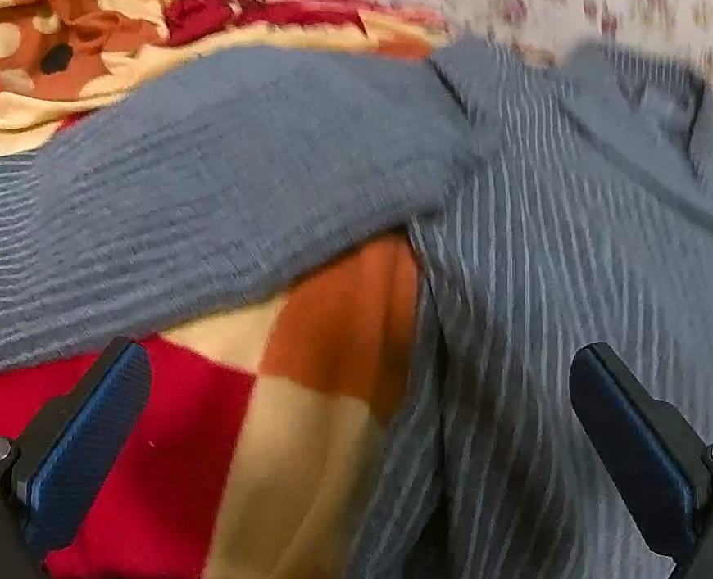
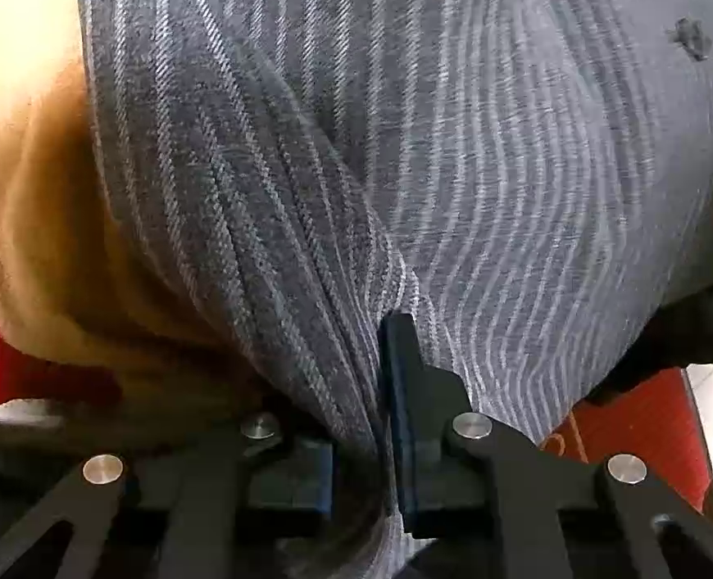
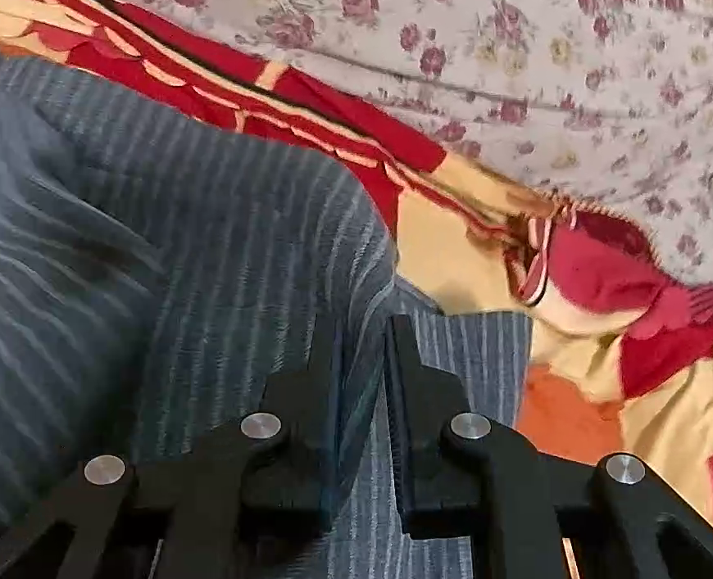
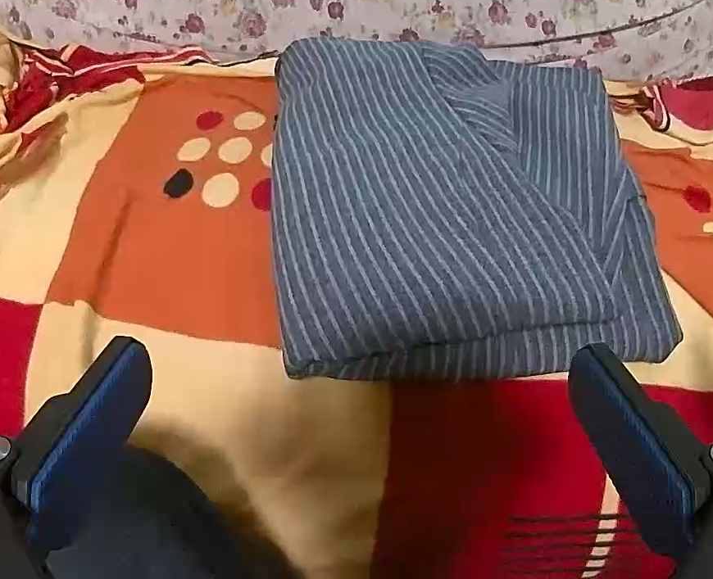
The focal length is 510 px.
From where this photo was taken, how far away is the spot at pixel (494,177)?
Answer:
30.5 centimeters
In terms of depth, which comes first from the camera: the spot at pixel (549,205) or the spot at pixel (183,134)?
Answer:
The spot at pixel (549,205)
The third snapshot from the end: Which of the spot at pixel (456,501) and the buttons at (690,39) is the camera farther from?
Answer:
The buttons at (690,39)
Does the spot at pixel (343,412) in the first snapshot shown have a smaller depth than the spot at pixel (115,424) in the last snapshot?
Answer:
No
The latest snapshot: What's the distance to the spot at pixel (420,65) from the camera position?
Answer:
37.3 centimeters
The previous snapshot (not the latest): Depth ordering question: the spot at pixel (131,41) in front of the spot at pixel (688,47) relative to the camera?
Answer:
Yes
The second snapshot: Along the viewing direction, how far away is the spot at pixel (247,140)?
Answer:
8.3 centimeters
